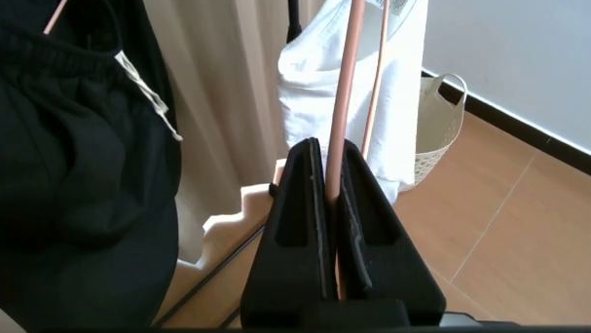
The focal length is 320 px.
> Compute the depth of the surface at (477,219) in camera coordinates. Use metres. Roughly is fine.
Estimated at 1.31 metres.
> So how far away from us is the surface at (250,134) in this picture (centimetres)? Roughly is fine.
Approximately 113 centimetres.
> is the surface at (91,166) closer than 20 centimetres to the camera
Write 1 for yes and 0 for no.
0
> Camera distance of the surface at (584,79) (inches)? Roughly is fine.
The camera is 48 inches from the surface at (584,79).
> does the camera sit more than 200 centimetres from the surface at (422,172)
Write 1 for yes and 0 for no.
0
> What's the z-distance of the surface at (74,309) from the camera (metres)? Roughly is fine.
0.36 metres.
